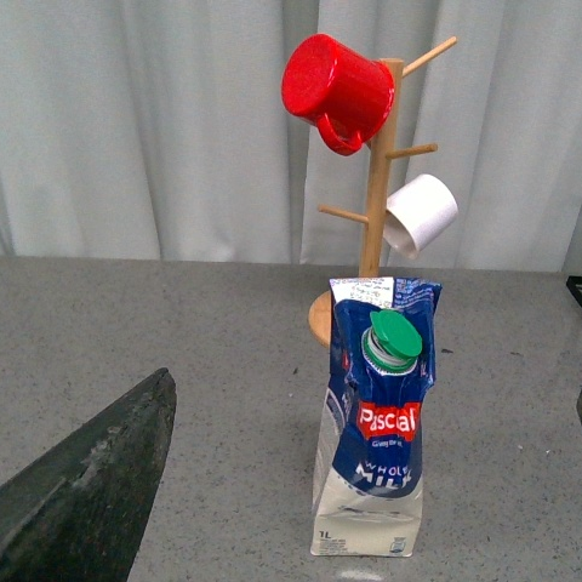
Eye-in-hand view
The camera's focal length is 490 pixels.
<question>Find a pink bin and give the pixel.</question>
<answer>I can't tell, because I don't see any pink bin.</answer>
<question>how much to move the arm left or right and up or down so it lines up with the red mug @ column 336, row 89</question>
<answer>0.3 centimeters left, 2.0 centimeters up</answer>
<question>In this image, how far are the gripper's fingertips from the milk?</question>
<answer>16.1 centimeters</answer>
